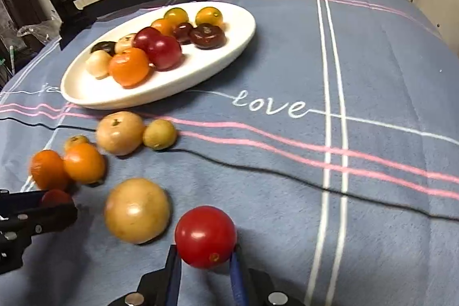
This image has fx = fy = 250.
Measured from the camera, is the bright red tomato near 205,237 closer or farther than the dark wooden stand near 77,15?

Closer.

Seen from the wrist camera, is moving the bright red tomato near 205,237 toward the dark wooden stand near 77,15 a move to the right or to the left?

Left.

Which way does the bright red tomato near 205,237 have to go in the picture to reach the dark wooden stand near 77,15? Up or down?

Up.

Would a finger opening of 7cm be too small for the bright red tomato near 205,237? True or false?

False.

